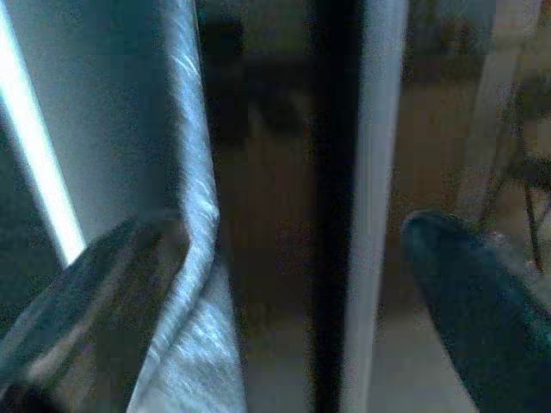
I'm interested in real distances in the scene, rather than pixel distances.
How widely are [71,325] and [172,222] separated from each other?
39mm

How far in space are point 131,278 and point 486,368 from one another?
7.4cm

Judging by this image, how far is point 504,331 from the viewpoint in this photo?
6.3 cm

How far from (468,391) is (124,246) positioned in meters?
0.08

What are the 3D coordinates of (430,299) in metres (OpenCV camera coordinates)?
(0.039, 0.025, 0.088)

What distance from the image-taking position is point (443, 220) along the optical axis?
0.286 ft

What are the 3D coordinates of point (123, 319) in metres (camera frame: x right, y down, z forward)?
(-0.028, 0.022, 0.065)

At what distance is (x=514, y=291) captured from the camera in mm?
62

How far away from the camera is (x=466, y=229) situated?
0.08m

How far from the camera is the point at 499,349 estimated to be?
67mm

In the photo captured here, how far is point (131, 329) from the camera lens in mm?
70

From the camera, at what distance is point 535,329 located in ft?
0.20

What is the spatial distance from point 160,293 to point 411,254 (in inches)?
2.56

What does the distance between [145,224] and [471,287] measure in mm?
71

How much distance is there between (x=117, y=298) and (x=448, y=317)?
0.07 meters

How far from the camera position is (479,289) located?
6.7cm

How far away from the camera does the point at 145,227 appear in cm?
7.9

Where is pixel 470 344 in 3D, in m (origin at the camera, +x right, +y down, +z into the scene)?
(0.042, 0.030, 0.074)
